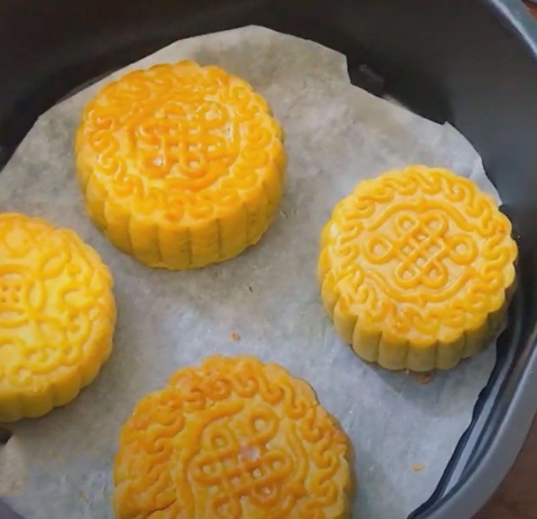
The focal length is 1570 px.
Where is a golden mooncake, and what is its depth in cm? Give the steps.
Position in the image: (232, 447)
Opposite edges: (119, 449), (349, 447)
Size in pixels = √((349 - 119)² + (449 - 447)²) = 230 px
Physical size ≈ 6.6 cm
Depth = focal length · physical size / size in pixels = 1570 · 6.6 / 230 = 45.1 cm
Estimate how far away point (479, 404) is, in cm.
47.8
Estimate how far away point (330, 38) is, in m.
0.530
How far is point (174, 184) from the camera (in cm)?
48.5
